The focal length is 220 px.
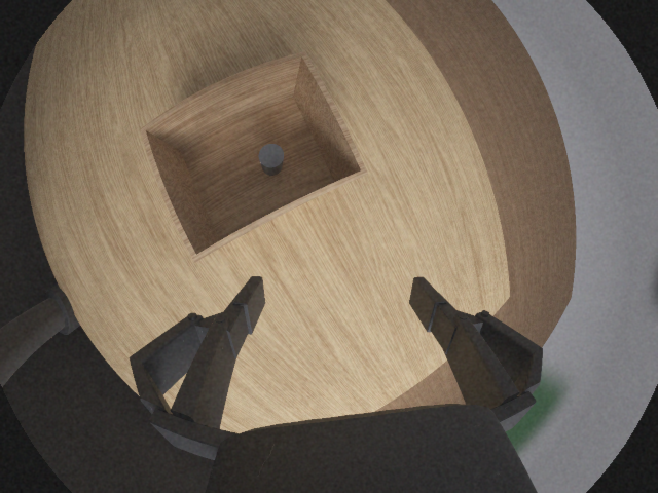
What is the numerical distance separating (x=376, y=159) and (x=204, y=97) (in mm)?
215

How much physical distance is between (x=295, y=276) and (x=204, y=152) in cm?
19.0

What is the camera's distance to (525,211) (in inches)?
65.92

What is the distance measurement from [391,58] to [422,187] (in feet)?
0.71

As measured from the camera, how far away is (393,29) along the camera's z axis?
0.24 m

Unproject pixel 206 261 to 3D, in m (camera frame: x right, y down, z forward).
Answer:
(-0.150, 0.018, 0.241)

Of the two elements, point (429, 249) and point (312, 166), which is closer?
point (312, 166)

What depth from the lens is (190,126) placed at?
17.2 centimetres

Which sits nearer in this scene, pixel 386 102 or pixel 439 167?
pixel 386 102

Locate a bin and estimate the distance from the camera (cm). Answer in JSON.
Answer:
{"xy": [229, 141], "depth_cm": 22.2}

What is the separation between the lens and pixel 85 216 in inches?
7.09

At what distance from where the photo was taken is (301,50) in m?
0.22

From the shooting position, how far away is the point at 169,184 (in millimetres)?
151

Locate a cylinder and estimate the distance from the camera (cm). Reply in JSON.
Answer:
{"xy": [271, 158], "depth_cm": 19.1}

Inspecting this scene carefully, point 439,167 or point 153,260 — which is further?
point 439,167

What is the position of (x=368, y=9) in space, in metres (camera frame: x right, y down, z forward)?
(0.068, -0.409, 0.220)

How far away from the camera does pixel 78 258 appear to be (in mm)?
183

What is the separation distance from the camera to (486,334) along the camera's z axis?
82 millimetres

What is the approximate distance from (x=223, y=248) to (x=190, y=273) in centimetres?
5.7
